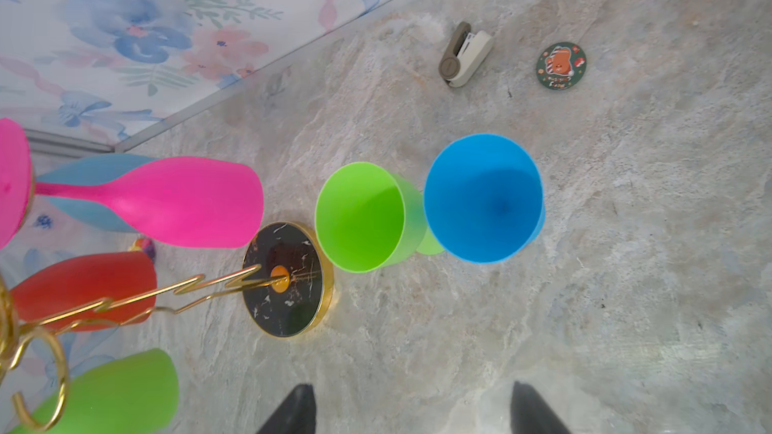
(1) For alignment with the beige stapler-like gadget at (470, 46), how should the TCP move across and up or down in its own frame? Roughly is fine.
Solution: Right by 3 in, up by 3 in.
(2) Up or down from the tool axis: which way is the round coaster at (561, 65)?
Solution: Up.
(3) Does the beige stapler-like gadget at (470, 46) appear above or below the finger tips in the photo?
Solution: Above.
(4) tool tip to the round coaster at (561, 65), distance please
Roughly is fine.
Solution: 15 in.
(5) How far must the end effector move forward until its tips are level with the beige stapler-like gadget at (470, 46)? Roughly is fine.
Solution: 14 in.
